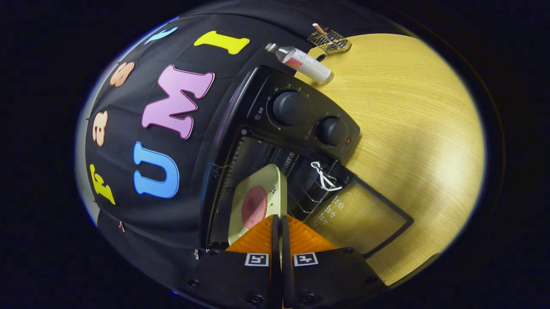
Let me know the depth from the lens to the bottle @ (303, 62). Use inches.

Roughly 10.0 inches.

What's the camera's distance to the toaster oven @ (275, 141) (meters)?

0.140 meters from the camera.

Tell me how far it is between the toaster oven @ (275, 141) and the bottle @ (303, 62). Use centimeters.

It's about 27.8 centimeters.

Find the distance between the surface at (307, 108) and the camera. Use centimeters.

Approximately 12.2 centimeters.

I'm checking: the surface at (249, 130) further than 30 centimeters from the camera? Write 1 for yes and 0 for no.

0

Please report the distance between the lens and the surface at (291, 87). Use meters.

0.119 meters.

